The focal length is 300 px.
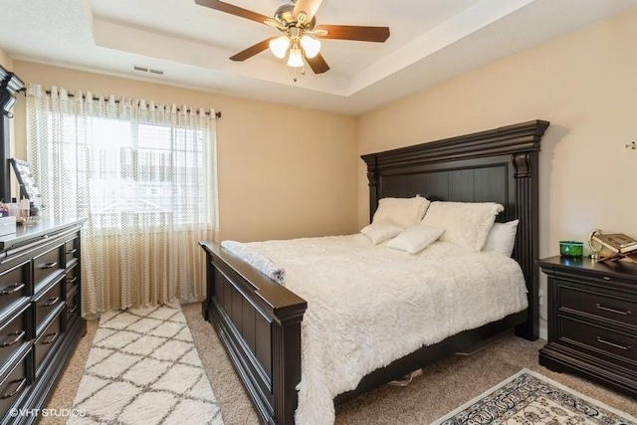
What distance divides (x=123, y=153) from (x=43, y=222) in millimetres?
1150

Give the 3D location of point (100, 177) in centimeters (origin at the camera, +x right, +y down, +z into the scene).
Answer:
(-216, -34, 299)

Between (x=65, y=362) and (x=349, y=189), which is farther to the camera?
(x=349, y=189)

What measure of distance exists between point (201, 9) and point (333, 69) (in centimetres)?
154

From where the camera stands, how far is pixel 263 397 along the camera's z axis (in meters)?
1.54

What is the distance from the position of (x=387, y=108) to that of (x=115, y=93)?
10.3 feet

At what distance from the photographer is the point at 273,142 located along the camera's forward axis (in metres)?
3.92

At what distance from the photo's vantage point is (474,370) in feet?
6.69

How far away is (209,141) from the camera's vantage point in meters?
3.48

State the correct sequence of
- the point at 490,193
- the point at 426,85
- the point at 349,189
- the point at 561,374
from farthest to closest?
the point at 349,189, the point at 426,85, the point at 490,193, the point at 561,374

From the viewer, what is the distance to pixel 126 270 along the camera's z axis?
10.2 feet

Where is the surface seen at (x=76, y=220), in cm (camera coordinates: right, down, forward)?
(-183, 6, 228)

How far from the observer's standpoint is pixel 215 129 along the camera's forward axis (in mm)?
3531

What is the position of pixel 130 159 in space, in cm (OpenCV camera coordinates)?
(-194, -54, 312)

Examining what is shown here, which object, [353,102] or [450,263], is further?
[353,102]

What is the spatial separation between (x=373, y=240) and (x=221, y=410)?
6.48 feet

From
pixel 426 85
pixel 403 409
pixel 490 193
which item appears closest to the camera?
pixel 403 409

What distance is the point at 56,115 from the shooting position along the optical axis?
9.17 ft

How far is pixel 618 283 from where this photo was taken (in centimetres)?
176

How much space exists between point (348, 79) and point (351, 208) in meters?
1.82

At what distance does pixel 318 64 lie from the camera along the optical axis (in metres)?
2.42

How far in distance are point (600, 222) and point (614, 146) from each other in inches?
21.5

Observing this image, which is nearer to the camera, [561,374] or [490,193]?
[561,374]
